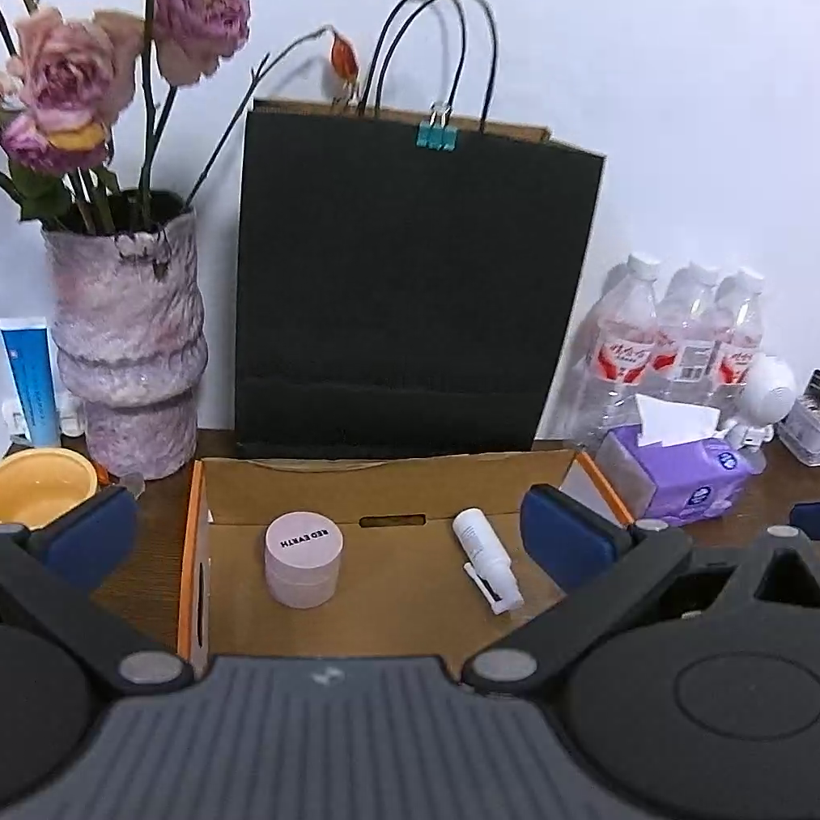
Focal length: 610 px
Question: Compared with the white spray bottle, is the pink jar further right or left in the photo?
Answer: Left

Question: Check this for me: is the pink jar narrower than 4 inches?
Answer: Yes

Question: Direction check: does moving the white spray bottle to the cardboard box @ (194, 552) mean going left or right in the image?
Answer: Left

